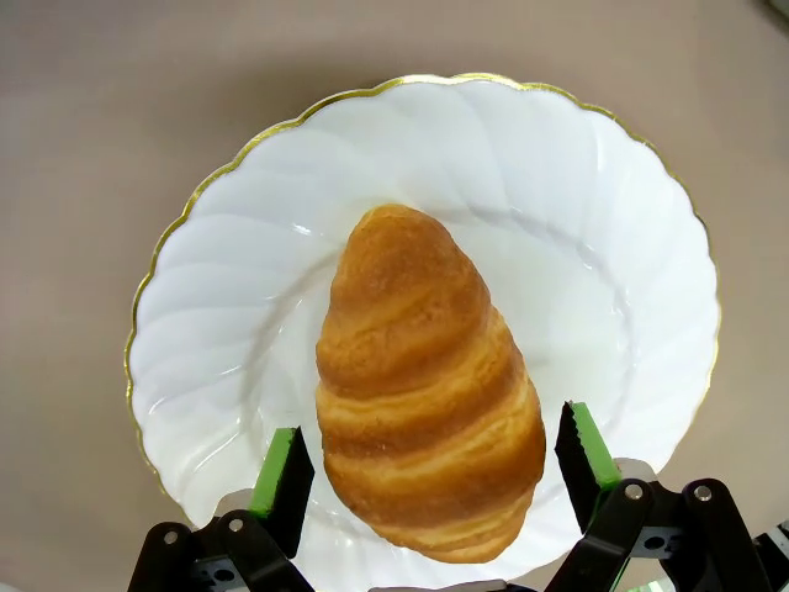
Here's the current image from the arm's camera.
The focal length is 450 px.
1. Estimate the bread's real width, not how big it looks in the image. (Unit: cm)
Approximately 6.2 cm.
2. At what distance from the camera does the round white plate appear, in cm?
Approximately 12.7 cm.
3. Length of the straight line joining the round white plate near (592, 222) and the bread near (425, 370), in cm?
Approximately 7.0 cm.
